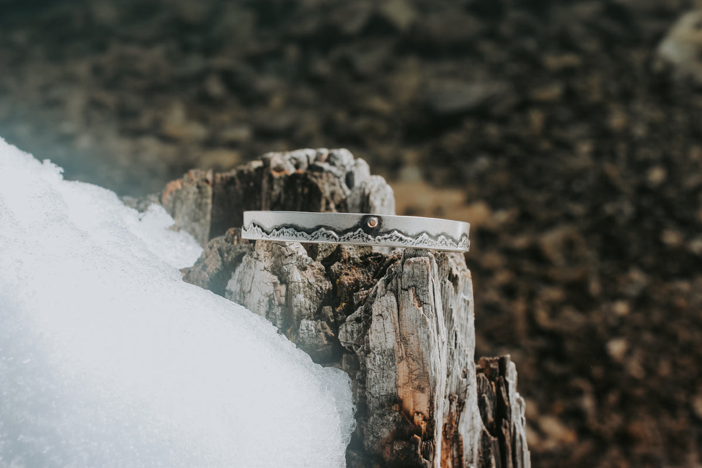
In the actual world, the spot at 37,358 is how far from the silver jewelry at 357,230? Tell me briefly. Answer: The distance is about 8.0 cm.
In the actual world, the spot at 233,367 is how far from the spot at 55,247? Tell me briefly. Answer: The distance is about 5.3 cm.
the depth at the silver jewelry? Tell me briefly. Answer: Approximately 15.2 cm.
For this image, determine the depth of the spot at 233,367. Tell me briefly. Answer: I'd estimate 13.7 cm.
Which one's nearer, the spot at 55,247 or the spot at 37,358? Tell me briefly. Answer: It's the spot at 37,358.
